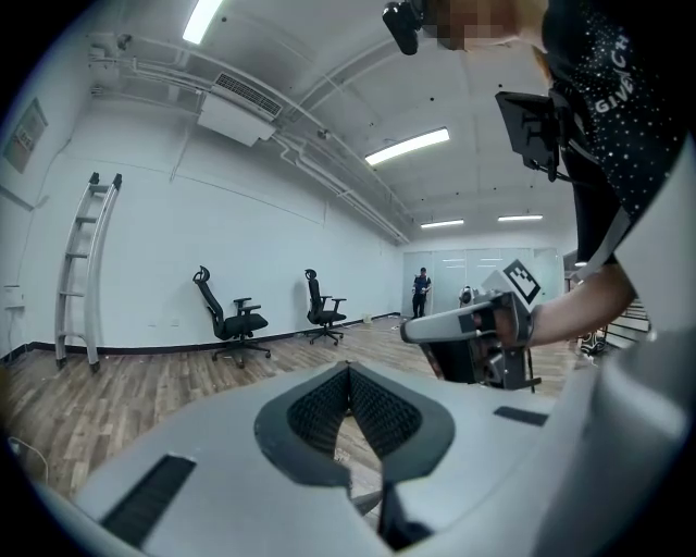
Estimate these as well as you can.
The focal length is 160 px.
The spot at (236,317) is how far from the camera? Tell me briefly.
Approximately 192 centimeters.
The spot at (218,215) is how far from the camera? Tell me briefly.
Approximately 182 centimeters.
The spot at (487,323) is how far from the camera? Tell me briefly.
Approximately 15 centimeters.
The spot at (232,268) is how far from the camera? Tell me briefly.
Approximately 202 centimeters.
